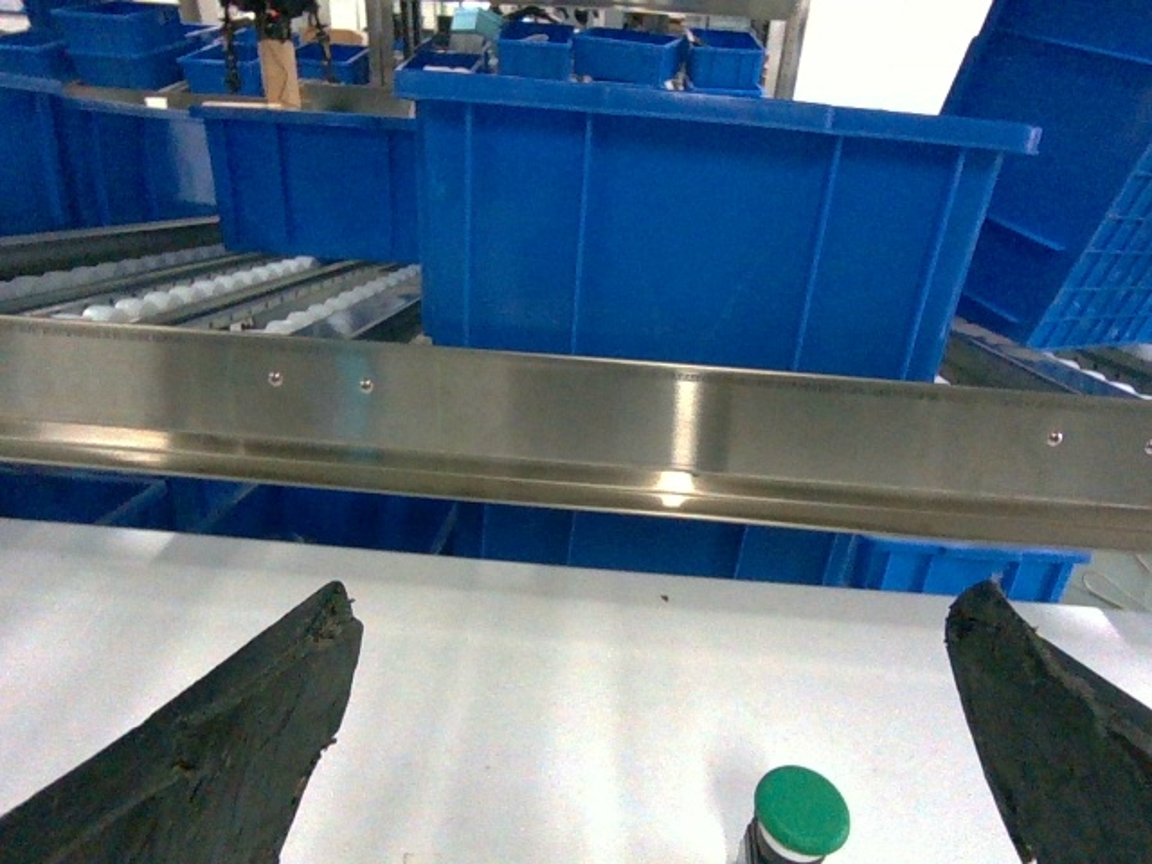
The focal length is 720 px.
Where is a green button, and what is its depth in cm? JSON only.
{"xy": [800, 814], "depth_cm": 28.6}
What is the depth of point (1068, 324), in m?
0.656
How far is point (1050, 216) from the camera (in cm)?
61.2
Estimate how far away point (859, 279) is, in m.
0.420
